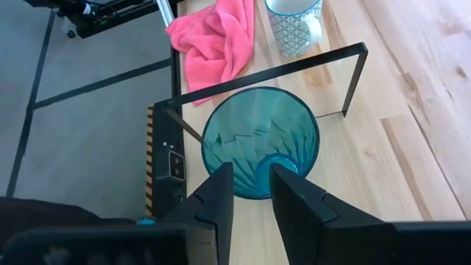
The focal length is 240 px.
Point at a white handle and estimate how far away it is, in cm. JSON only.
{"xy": [310, 19], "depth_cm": 34.2}
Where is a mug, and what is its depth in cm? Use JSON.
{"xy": [293, 14], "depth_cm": 33.6}
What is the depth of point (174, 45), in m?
0.516
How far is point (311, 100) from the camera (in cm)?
39.9
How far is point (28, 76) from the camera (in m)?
2.017
